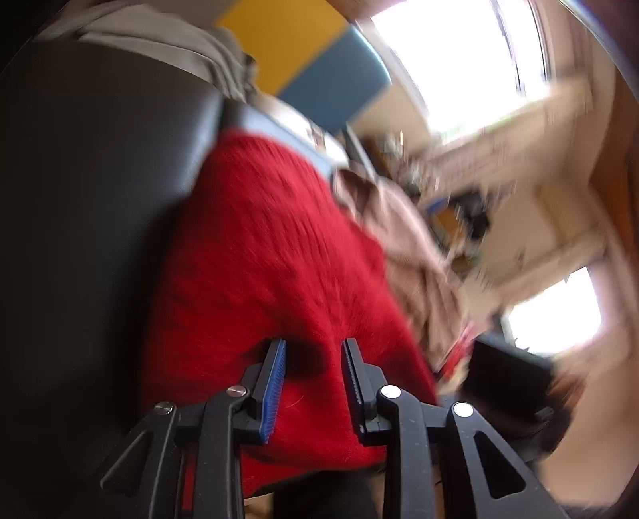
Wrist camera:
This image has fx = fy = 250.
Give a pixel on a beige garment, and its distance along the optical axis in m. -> (415, 256), 0.5 m
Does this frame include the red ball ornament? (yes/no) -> No
